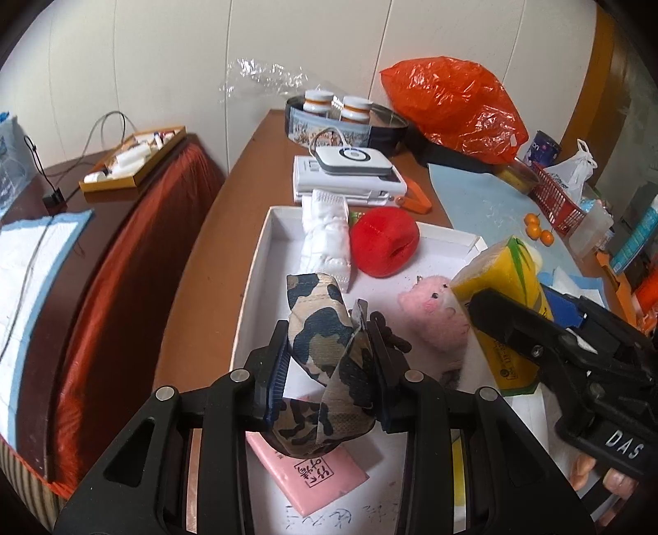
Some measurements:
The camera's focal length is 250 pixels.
What's the depth of the white tray located at [263, 247] in this frame? (in inches) Round it. Digits only. 9
Distance of pixel [478, 393] relative to the white tray located at [263, 247]? (in inches) Round it. Digits only. 8
Please determine whether the pink toy located at [435, 317] is closer to the camera than pixel [365, 233]. Yes
Estimate depth: the camouflage cloth located at [325, 329]. (in inches) Round it. Digits only. 4
In this picture, how far from the camera is pixel [520, 383]? (in inches) Round it. Digits only. 3
